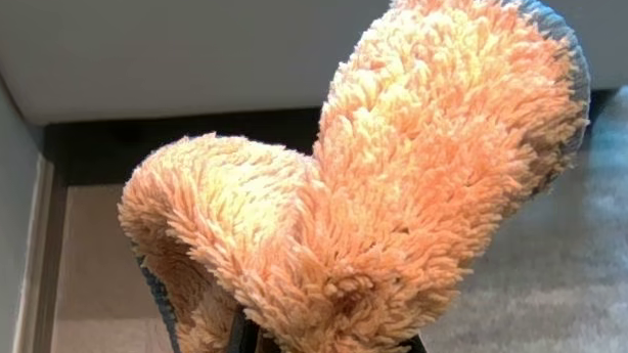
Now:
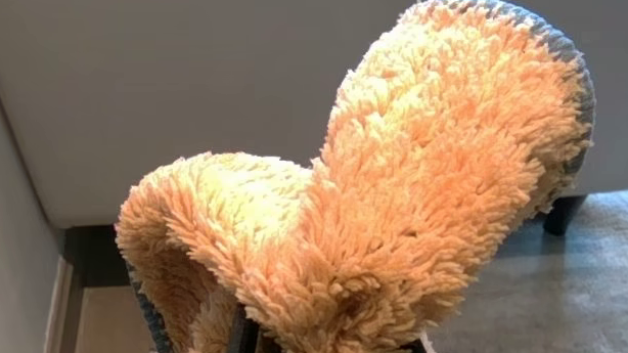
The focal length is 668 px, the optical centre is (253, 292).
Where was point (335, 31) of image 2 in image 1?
out of view
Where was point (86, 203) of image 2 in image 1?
[68, 100]
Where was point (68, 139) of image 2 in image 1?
[36, 25]
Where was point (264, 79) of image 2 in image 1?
out of view
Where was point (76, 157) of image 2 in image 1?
[47, 45]
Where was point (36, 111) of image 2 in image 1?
out of view
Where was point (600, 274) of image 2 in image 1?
out of view
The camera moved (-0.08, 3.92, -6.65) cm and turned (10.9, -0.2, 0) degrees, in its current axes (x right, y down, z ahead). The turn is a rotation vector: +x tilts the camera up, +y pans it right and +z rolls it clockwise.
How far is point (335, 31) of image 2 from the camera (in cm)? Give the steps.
In image 1: out of view, so can't triangulate
Depth ~ 68.0 cm
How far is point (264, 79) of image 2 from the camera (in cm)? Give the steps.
In image 1: out of view, so can't triangulate
Depth ~ 71.9 cm
